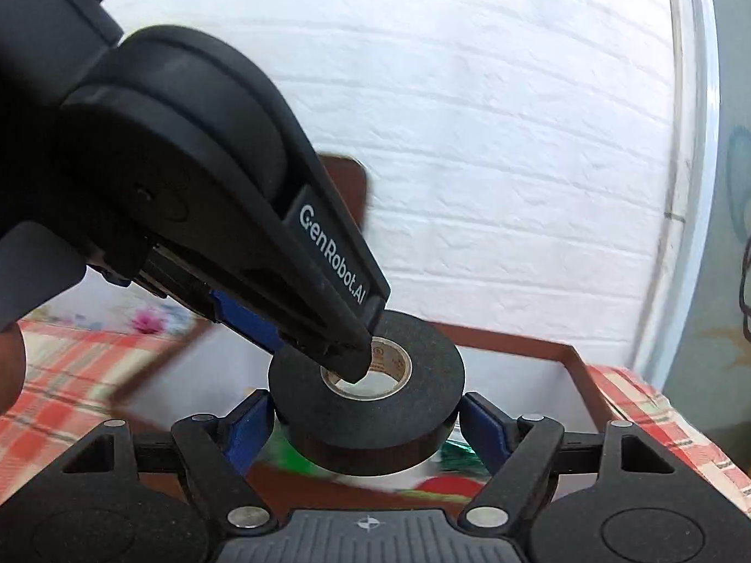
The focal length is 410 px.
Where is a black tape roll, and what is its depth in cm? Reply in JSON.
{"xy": [386, 434], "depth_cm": 11.7}
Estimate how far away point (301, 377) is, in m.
0.133
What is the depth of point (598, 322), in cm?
57.6
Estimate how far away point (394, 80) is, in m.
0.448
